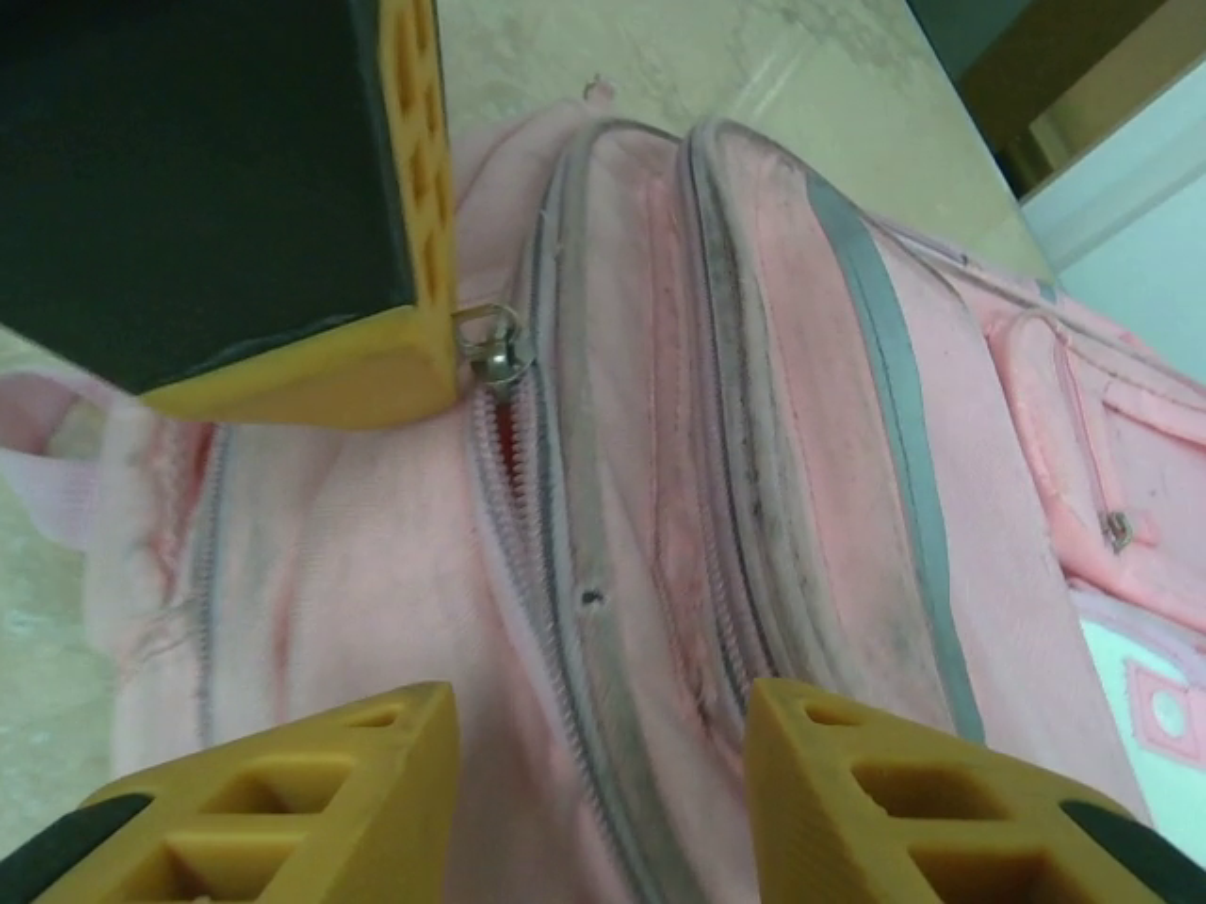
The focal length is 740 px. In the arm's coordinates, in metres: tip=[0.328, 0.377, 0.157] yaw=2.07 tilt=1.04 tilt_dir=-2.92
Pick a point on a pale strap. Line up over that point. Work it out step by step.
Pale strap: at (57, 488)
Spot straight below the gripper: (579, 723)
Gap right in the picture ~ -0.102 m
Gap up in the picture ~ 0.072 m
Picture right, in the arm's axes = (cos(yaw), sin(yaw)) = (cos(2.07), sin(2.07)) = (-0.479, 0.878)
Picture up, in the arm's axes = (-sin(yaw), cos(yaw)) = (-0.878, -0.479)
Move = gap right * picture right + gap up * picture up = -0.102 * (-0.479, 0.878) + 0.072 * (-0.878, -0.479) = (-0.014, -0.124) m
Target = tip + move = (0.328, 0.377) + (-0.014, -0.124) = (0.314, 0.253) m
Distance to move = sqrt((-0.014)**2 + (-0.124)**2) = 0.125 m
Lined up before the move (within 0.02 m)? 0.125 >= 0.02, so no
